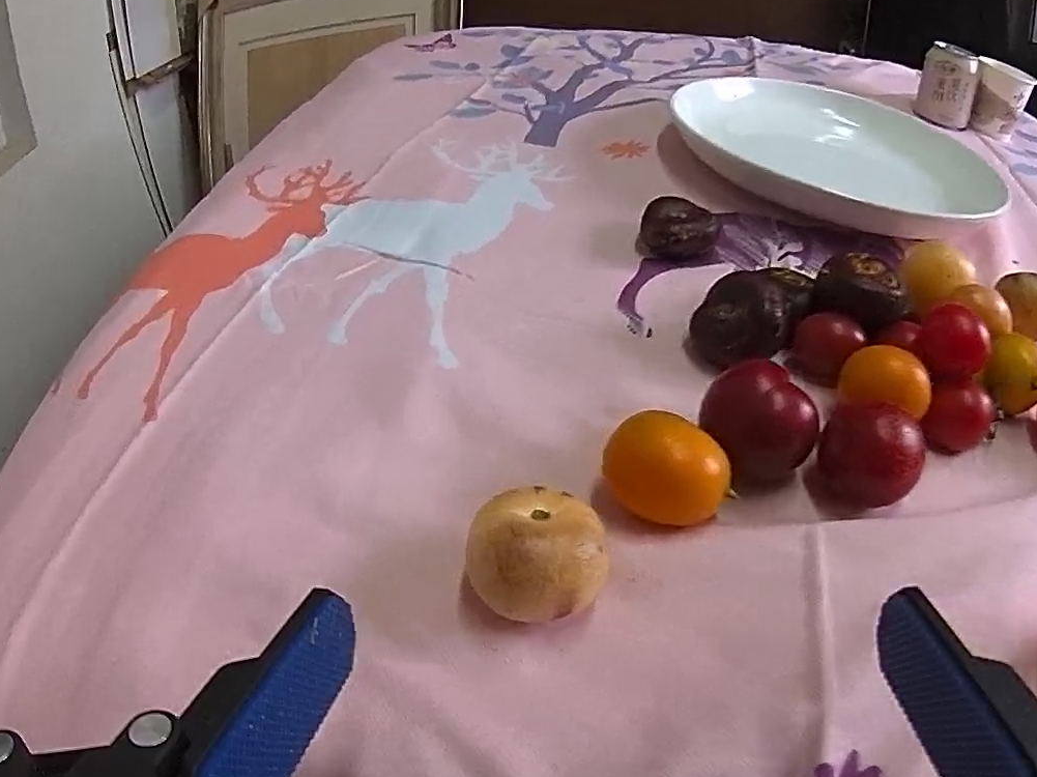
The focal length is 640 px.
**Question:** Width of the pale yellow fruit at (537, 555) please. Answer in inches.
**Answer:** Just about 1.6 in.

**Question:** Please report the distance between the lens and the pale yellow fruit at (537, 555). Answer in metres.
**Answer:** 0.162 m from the camera.

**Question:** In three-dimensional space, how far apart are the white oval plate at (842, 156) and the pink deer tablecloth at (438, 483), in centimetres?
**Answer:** roughly 40.4 cm

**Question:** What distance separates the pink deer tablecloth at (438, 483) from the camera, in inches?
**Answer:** Roughly 8.2 in.

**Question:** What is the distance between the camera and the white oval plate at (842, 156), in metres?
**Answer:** That's 0.445 m.

